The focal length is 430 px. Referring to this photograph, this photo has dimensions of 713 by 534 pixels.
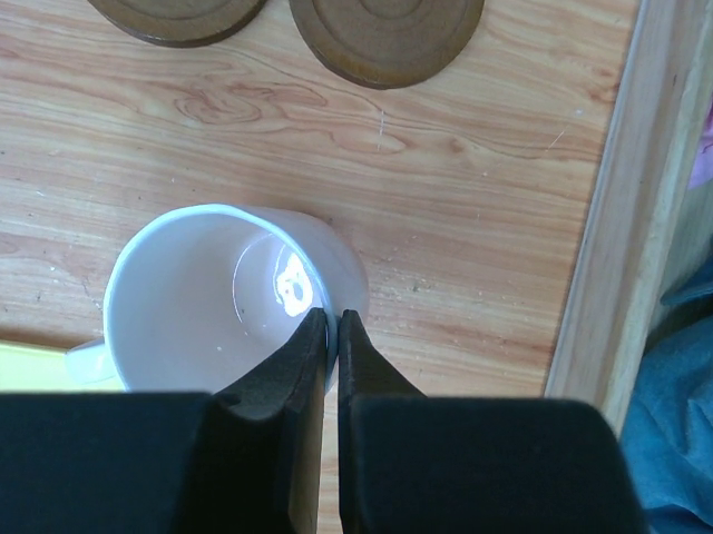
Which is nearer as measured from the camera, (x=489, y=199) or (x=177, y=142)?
(x=177, y=142)

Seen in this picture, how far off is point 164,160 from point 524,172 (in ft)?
0.695

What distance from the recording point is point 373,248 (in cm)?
26.0

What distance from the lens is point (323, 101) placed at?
0.803ft

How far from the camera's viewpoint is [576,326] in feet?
0.885

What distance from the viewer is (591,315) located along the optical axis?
25.9 cm

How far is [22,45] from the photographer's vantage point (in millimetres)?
220

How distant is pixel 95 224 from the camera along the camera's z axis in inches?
9.28

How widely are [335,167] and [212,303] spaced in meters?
0.104

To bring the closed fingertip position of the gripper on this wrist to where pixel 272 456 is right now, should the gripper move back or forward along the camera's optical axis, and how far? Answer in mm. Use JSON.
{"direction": "back", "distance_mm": 99}

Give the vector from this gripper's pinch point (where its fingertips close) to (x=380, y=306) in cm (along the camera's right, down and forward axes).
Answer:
(2.3, 0.6, 11.5)

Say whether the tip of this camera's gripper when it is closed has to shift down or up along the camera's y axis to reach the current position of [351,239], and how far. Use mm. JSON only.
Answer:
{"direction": "up", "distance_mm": 34}

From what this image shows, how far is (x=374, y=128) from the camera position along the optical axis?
0.251 m

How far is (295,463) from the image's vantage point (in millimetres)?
60

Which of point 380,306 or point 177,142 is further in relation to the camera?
point 380,306

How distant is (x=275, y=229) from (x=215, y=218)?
39 millimetres

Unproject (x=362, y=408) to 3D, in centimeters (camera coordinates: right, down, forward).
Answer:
(0.1, 1.1, 3.3)

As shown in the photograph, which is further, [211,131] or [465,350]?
[465,350]

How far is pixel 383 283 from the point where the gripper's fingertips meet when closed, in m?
0.117

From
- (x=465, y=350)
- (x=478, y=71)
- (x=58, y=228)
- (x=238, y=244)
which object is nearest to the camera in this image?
(x=238, y=244)

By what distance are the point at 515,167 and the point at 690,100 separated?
9.0 cm

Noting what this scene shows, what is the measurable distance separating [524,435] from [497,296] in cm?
25.7

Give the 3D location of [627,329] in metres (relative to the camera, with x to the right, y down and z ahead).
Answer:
(0.149, 0.036, 0.233)

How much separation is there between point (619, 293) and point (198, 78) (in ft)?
0.854

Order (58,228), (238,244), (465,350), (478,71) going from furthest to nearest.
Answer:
(465,350), (478,71), (58,228), (238,244)

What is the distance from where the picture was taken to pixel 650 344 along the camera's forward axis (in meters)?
0.283

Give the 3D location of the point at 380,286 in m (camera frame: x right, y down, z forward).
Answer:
(0.016, 0.014, 0.263)
